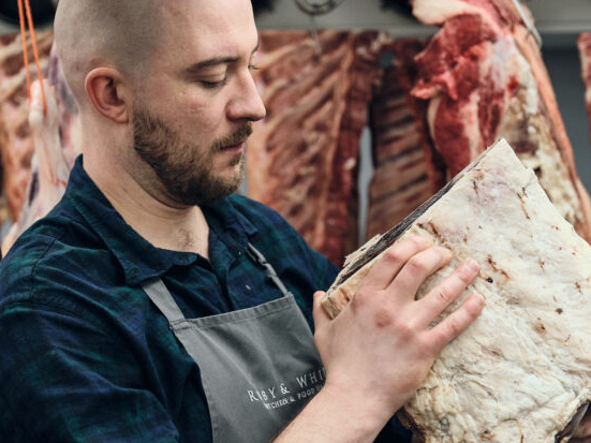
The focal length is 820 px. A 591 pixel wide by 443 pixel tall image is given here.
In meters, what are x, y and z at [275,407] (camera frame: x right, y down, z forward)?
(-0.03, 0.29, 1.30)

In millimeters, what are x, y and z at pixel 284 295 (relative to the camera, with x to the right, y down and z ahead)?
(-19, 132, 1472)

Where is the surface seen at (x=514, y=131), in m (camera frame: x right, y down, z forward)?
(0.53, -0.22, 2.01)

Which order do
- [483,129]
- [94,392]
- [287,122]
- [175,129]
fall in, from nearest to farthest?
[94,392] < [175,129] < [483,129] < [287,122]

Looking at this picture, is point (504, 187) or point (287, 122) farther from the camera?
point (287, 122)

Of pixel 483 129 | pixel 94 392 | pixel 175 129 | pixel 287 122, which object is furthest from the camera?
pixel 287 122

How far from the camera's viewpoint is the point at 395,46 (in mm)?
2377

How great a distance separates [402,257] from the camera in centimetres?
113

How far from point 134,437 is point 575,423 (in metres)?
0.64

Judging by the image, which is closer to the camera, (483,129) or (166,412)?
(166,412)

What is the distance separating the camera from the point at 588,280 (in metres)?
1.19

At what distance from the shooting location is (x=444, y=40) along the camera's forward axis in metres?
2.11

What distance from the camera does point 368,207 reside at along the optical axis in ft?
8.51

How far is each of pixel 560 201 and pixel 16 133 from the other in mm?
1504

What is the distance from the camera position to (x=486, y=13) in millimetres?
2072

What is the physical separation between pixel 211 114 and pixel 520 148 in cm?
100

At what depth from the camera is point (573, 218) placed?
1.97 metres

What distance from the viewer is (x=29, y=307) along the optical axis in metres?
1.09

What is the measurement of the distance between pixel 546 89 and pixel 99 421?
1.50 m

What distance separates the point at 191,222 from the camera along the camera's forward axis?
1.41 meters

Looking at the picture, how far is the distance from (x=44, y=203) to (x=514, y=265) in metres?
0.97

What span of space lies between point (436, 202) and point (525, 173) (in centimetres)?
14
